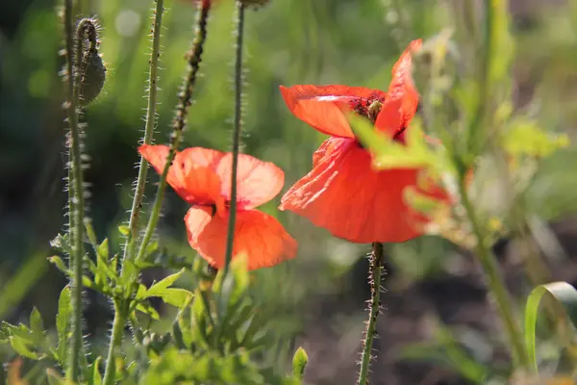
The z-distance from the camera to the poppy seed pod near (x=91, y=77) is 513 mm.
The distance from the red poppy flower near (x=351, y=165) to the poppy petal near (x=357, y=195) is 13 mm.
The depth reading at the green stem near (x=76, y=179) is 459 mm.
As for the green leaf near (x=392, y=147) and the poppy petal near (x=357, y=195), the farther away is the poppy petal.
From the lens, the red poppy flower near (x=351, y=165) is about 503 mm away.
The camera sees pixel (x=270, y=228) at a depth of 513 mm.
